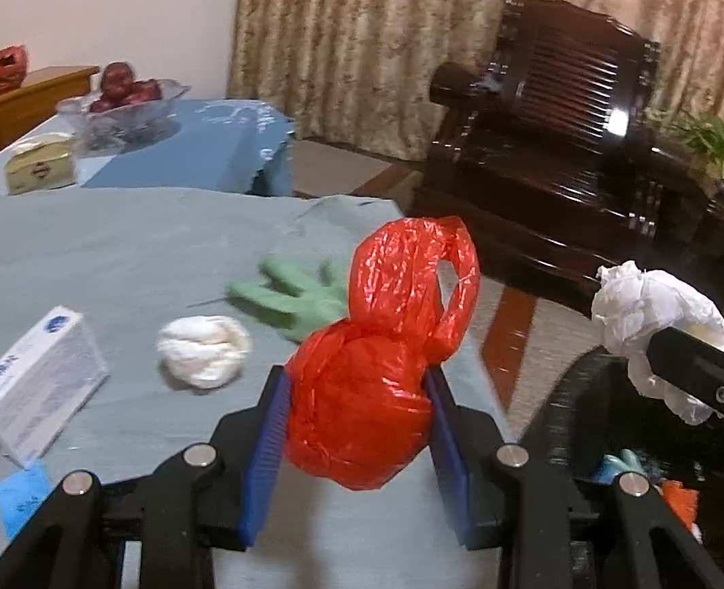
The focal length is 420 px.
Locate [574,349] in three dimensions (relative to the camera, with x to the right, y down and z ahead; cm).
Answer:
(61.9, 16.6, 110.3)

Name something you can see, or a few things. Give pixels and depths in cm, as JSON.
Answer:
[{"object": "red plastic bag", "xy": [374, 355], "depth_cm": 10.9}]

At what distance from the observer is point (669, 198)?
57.04 inches

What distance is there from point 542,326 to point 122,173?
1.14 m

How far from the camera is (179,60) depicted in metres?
1.85

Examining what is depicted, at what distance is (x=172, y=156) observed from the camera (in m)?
0.61

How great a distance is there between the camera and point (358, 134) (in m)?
2.18

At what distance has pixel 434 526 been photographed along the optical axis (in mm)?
210

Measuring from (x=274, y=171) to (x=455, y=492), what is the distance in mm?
1071

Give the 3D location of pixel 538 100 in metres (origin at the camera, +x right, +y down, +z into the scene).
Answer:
(0.735, -0.797, 1.493)

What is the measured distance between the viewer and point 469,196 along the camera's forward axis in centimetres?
124.5

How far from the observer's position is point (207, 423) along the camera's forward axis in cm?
25.2

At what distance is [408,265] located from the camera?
117mm

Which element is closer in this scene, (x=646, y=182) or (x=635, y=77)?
(x=646, y=182)

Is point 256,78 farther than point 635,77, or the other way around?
point 256,78

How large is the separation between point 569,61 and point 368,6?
104.8 cm

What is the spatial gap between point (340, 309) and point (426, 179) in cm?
106.7

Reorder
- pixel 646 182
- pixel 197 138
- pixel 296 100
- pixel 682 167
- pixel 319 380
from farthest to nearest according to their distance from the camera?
pixel 296 100, pixel 646 182, pixel 682 167, pixel 197 138, pixel 319 380
